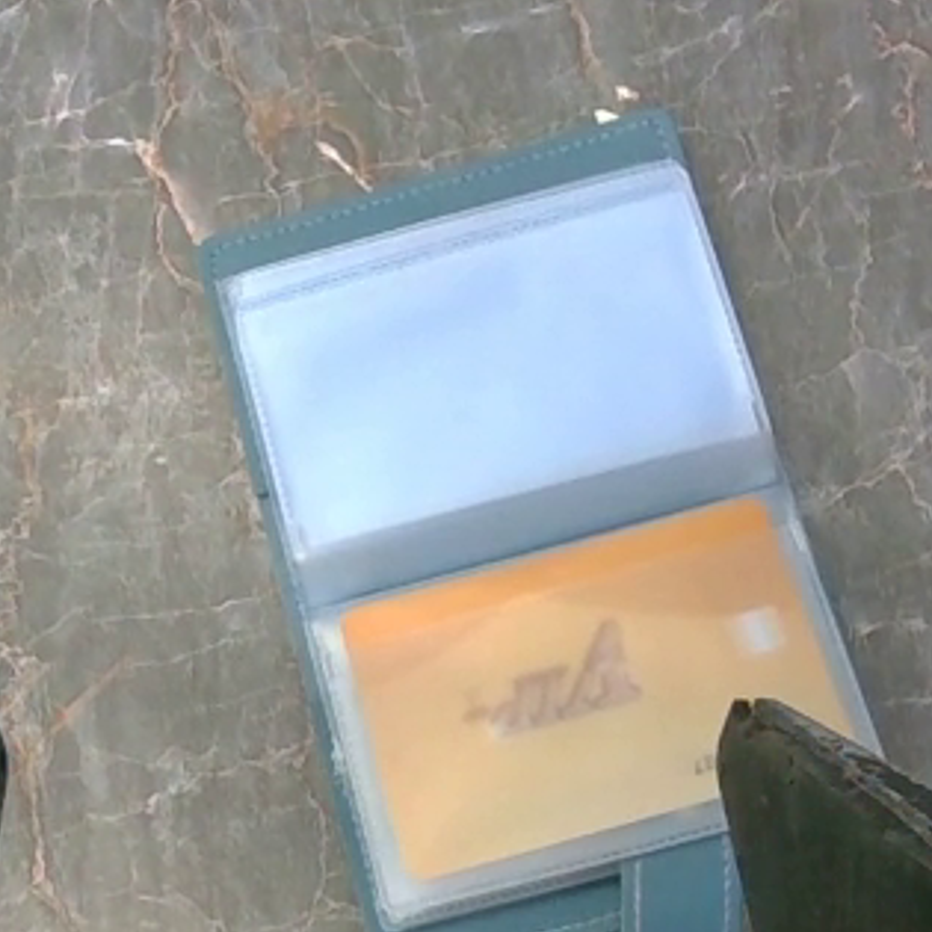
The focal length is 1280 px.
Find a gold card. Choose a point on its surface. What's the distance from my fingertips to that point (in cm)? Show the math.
Where the fingertips would meet: pixel (355, 725), depth ≈ 15.0 cm
Gold card: pixel (554, 673), depth ≈ 24.2 cm
Forward = object depth − fingertip depth = 24.2 − 15.0 = 9.2 cm
Right of the fingertips ≈ 3.7 cm
Down from the fingertips ≈ 0.1 cm
Straight-line distance = √(forward² + right² + down²) = √(9.2² + 3.7² + 0.1²) = 9.9 cm
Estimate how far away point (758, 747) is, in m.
0.135
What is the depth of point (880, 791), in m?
0.110
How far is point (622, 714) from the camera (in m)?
0.238
